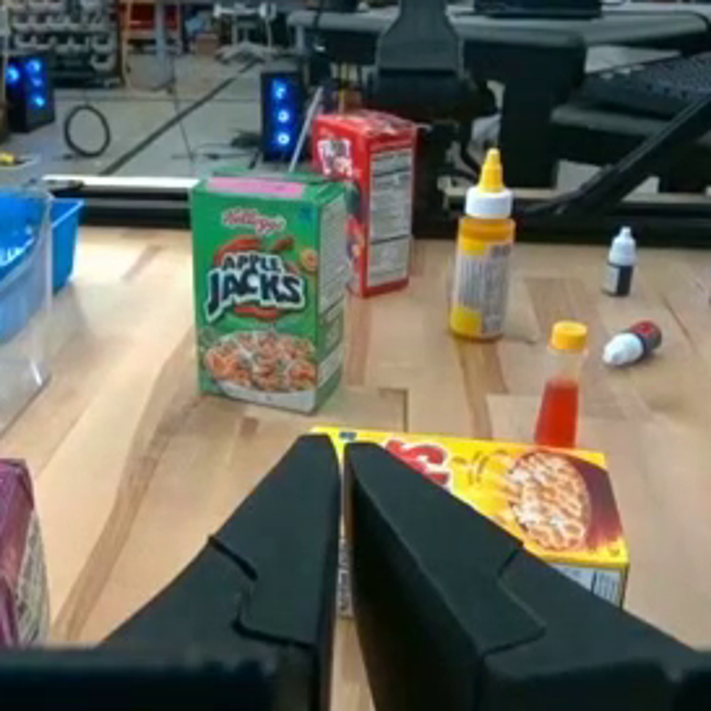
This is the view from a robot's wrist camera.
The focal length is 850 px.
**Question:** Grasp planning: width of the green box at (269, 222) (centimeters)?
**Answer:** 8.5 cm

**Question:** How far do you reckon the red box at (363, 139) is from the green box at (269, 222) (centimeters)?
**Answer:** 18.0 cm

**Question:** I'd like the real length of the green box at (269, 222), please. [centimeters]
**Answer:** 13.4 cm

